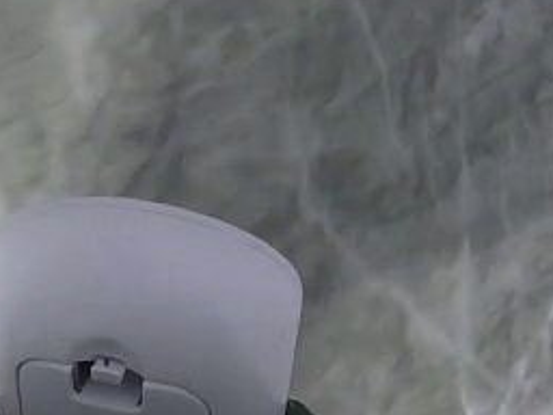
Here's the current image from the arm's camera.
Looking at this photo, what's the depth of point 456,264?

172 mm

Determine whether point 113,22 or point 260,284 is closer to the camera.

point 260,284

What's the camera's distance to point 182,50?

148 mm

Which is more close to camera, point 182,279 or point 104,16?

point 182,279

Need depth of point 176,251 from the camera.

113 mm

